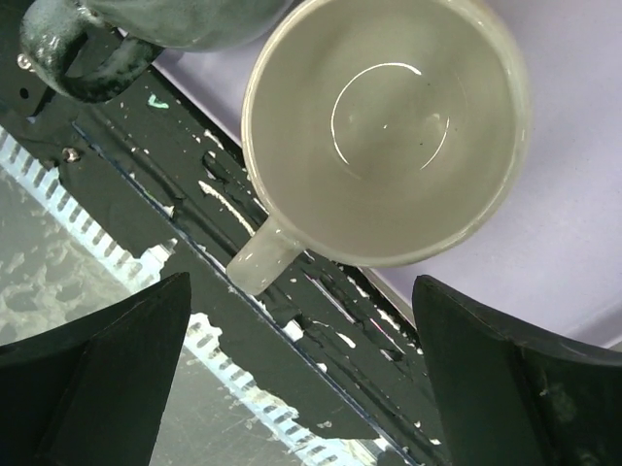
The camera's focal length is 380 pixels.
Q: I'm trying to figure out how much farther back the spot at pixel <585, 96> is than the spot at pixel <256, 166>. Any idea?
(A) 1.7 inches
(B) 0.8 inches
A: A
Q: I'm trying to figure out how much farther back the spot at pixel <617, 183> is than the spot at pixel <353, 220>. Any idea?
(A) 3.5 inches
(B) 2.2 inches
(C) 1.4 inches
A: C
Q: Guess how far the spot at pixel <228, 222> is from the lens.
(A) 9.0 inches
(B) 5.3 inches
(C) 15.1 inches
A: A
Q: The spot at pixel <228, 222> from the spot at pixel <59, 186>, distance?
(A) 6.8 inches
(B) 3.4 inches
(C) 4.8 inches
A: C
